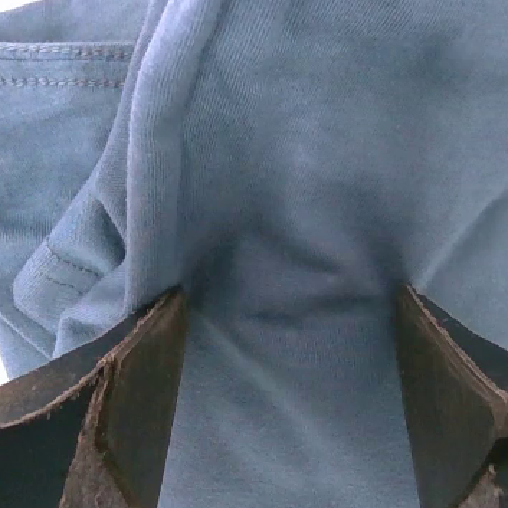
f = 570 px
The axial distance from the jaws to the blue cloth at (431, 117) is 22 mm.
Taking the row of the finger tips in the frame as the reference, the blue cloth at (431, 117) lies above it.
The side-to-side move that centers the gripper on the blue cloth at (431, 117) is 33 mm to the right.
